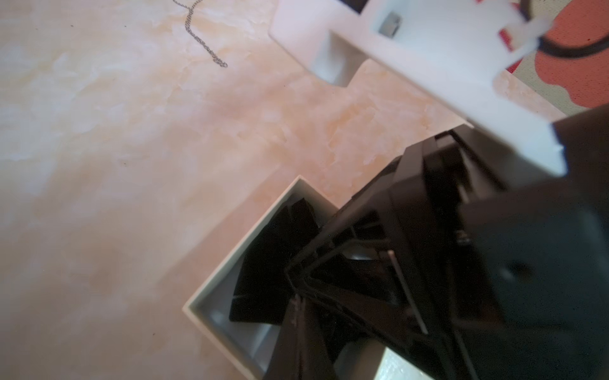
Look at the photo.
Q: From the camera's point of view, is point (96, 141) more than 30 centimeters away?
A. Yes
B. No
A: B. No
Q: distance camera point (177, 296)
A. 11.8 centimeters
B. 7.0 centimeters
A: A. 11.8 centimeters
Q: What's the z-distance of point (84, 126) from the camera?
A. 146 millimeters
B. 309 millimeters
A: A. 146 millimeters
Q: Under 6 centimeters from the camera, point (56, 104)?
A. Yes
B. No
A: B. No
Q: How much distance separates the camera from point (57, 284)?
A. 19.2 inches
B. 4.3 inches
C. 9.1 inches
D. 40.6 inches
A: B. 4.3 inches
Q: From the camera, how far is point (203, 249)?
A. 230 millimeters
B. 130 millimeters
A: B. 130 millimeters
